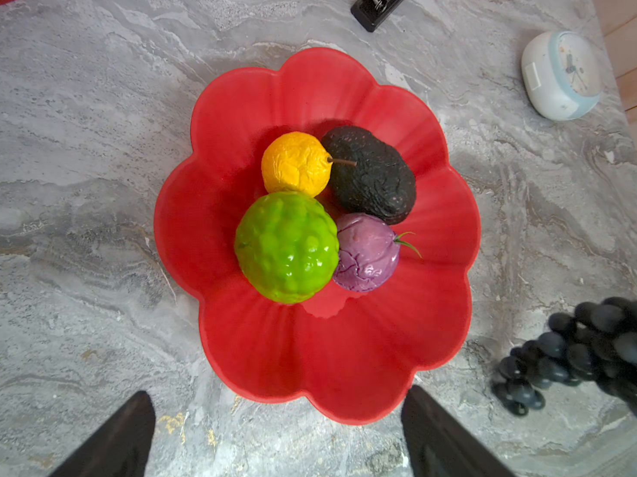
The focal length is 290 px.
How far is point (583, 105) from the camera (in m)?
0.351
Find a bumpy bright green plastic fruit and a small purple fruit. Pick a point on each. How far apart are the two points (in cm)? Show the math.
Bumpy bright green plastic fruit: pixel (287, 231), depth ~ 17.7 cm
Small purple fruit: pixel (370, 244), depth ~ 21.0 cm
Difference across the image ~ 6.2 cm
Depth difference = 21.0 - 17.7 = 3.3 cm
Distance = sqrt(difference across the image**2 + depth difference**2) = sqrt(6.2**2 + 3.3**2) = 7.0 cm
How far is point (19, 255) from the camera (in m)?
0.195
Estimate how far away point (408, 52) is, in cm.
32.4
